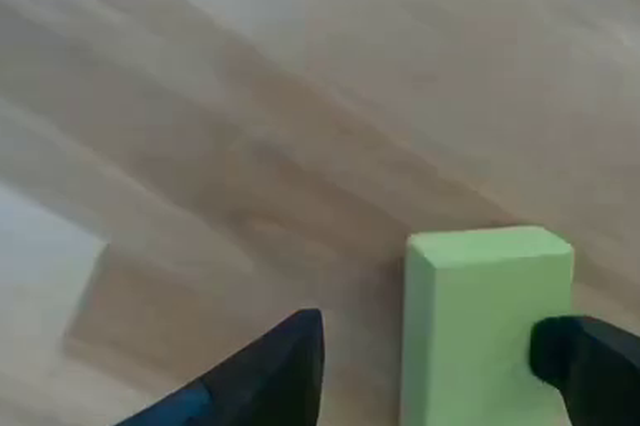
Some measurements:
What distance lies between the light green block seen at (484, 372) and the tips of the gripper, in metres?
0.01 metres
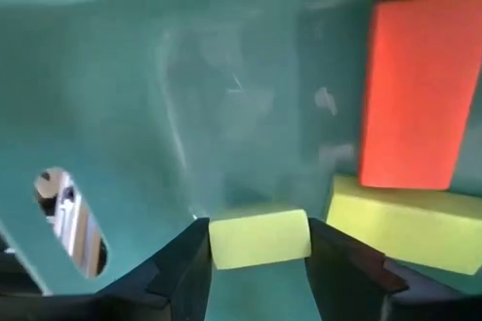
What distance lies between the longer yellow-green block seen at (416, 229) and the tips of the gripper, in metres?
0.06 metres
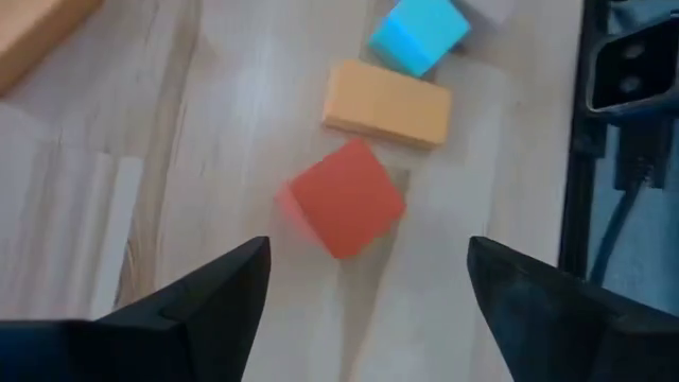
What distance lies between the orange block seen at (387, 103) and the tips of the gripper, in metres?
0.08 metres
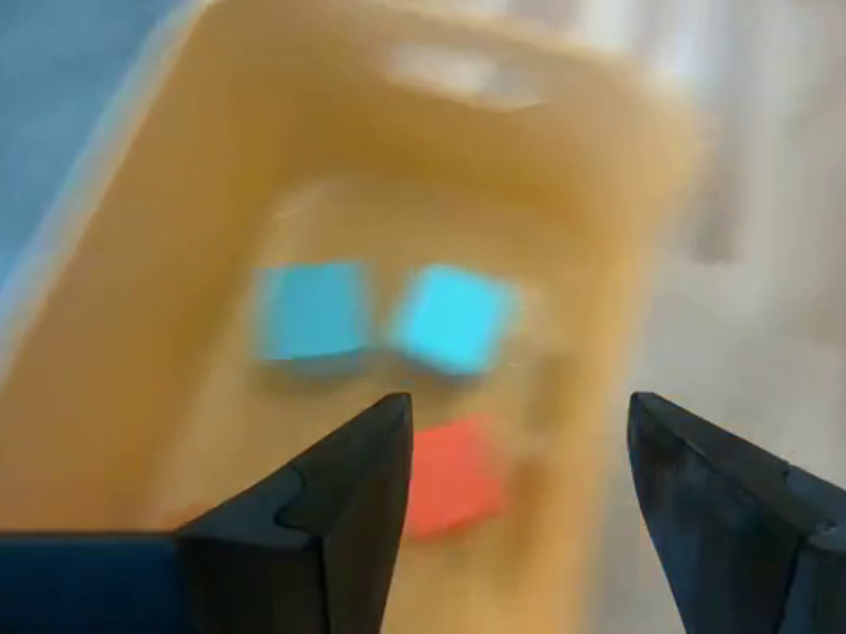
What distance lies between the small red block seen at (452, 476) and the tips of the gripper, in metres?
0.06 metres
